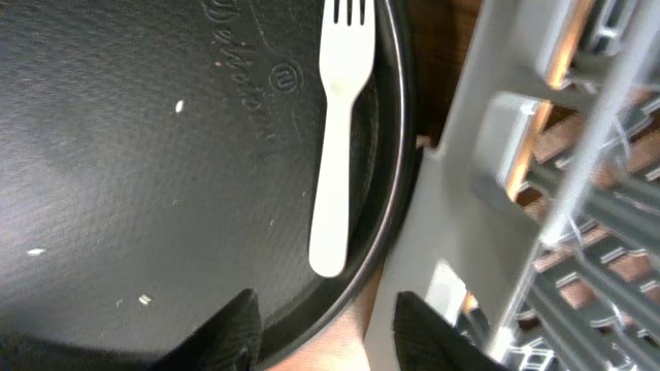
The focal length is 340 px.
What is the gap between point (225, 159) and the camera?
181mm

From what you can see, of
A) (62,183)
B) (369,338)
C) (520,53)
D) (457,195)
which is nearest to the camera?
(520,53)

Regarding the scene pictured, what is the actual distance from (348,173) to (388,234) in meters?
0.044

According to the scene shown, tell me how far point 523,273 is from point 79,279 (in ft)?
0.789

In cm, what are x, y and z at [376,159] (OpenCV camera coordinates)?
(2.7, -1.4, 18.3)

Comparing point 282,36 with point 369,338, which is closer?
point 282,36

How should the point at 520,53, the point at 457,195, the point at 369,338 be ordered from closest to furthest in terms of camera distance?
the point at 520,53, the point at 457,195, the point at 369,338

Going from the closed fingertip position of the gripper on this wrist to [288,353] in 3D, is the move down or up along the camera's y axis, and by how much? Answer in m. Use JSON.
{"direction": "down", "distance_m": 0.081}

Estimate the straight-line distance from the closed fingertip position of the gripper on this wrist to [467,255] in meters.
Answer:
0.061

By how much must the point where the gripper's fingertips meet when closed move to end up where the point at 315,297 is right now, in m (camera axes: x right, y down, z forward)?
(-0.007, 0.037, 0.119)

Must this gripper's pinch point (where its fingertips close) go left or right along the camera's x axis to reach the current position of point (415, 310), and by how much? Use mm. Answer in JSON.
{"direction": "right", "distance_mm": 21}

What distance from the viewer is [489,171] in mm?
124

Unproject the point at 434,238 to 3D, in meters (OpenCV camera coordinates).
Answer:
(0.049, 0.024, 0.152)

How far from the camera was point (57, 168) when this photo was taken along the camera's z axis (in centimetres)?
17.9

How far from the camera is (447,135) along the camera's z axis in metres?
0.156

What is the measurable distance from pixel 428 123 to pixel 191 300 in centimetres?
18.2

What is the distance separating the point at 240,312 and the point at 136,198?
14.4 cm

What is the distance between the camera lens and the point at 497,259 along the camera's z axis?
0.352 feet

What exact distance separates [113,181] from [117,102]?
44mm

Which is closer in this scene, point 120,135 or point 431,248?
point 431,248

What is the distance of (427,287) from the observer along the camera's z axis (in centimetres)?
15.1

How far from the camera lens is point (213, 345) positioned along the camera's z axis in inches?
2.42

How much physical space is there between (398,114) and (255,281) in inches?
5.25

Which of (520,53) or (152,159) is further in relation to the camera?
(152,159)

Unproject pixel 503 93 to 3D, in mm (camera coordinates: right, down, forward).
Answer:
(65, -33, 122)

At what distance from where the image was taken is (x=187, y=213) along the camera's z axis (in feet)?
0.631

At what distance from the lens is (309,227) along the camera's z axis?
19.8cm
